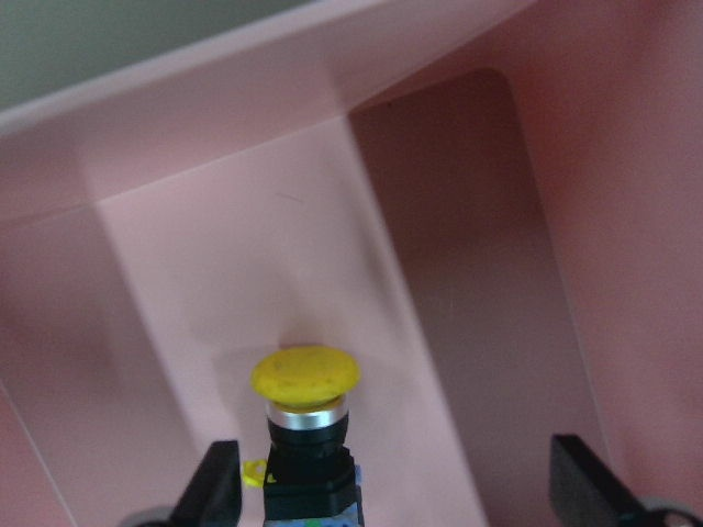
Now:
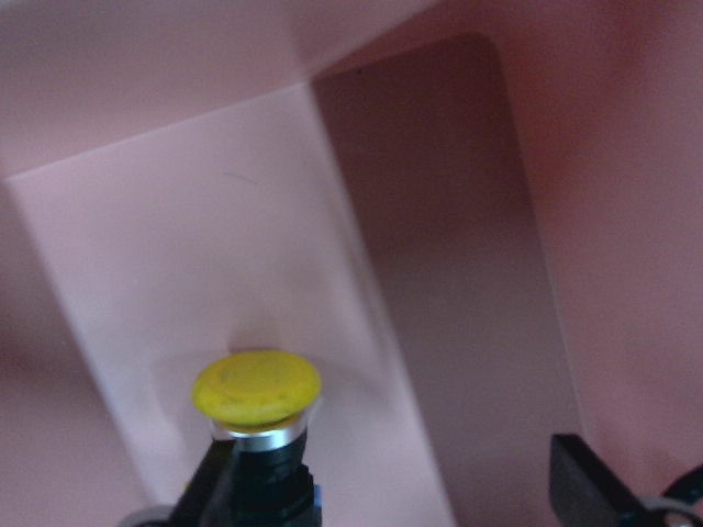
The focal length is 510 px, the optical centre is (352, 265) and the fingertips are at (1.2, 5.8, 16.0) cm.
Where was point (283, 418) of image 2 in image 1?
[329, 401]
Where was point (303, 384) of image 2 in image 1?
[346, 372]
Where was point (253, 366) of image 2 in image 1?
[302, 357]
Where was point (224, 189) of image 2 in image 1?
[276, 207]
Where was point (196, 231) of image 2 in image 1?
[252, 243]
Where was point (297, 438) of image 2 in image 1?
[340, 419]
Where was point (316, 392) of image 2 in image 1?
[357, 378]
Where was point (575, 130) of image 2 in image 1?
[578, 146]
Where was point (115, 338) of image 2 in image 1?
[183, 337]
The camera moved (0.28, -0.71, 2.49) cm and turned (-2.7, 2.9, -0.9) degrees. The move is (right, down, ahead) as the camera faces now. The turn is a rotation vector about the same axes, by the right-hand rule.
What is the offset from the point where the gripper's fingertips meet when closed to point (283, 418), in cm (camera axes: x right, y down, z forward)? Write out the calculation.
Match in image 1: (329, 401)
Lens distortion: small
With the camera's turn undone = (329, 401) rotated by (2.7, -2.9, 0.9) degrees = (302, 375)
Shift in y = 375 − 418 = -43 px
Pixels from centre = 375 − 265 = 110 px
Depth = (focal length × move down − pixels from centre × move ahead) ÷ shift = (510 × (-0.71) − 110 × 2.49) ÷ (-43) = (-362.1 − 273.9) ÷ (-43) = -636 ÷ (-43) = 14.8 cm
Right of the camera = (x − centre x) × depth ÷ focal length = (283 − 352) × 14.8 ÷ 510 = -2.0 cm
Down from the camera = (y − centre y) × depth ÷ focal length = (418 − 265) × 14.8 ÷ 510 = 4.4 cm
Offset = (right, down, depth) − fingertips = (-2.0, 4.4, 14.8) − (1.2, 5.8, 16.0) = (-3.2, -1.4, -1.2) cm
Between the fingers? maybe
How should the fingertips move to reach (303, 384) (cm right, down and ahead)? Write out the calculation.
Match in image 1: (346, 372)
Lens distortion: small
With the camera's turn undone = (346, 372) rotated by (2.7, -2.9, 0.9) degrees = (319, 347)
Shift in y = 347 − 384 = -37 px
Pixels from centre = 347 − 265 = 82 px
Depth = (focal length × move down − pixels from centre × move ahead) ÷ shift = (510 × (-0.71) − 82 × 2.49) ÷ (-37) = (-362.1 − 204.18) ÷ (-37) = -566.28 ÷ (-37) = 15.3 cm
Right of the camera = (x − centre x) × depth ÷ focal length = (303 − 352) × 15.3 ÷ 510 = -1.5 cm
Down from the camera = (y − centre y) × depth ÷ focal length = (384 − 265) × 15.3 ÷ 510 = 3.6 cm
Offset = (right, down, depth) − fingertips = (-1.5, 3.6, 15.3) − (1.2, 5.8, 16.0) = (-2.7, -2.2, -0.7) cm
Between the fingers? no
